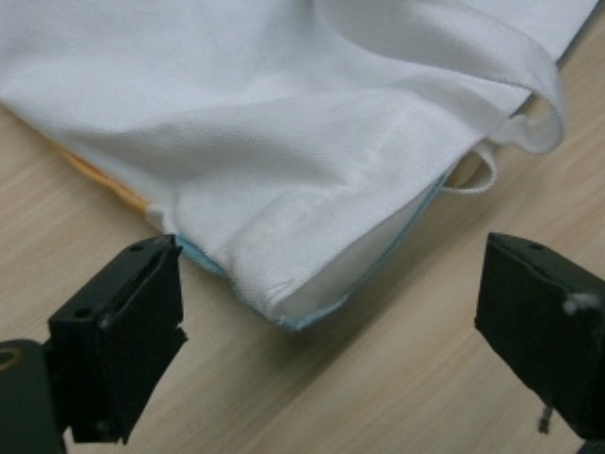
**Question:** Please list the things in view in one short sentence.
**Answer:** The view contains a white fabric item with strap-like loops, two black gripper fingers and a wood-grain surface.

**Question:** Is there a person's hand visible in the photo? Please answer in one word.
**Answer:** No

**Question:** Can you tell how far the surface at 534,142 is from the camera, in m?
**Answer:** 0.173

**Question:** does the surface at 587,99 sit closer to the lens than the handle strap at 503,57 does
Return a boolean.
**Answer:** False

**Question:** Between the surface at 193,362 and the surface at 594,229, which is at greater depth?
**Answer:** surface at 594,229

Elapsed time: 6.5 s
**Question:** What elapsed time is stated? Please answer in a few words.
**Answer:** 6.5 seconds

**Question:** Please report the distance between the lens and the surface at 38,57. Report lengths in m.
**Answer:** 0.183

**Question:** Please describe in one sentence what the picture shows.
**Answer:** A white fabric item with coloured edging lies on a pale wood-grain surface, with a pair of black gripper fingers on either side of its corner.

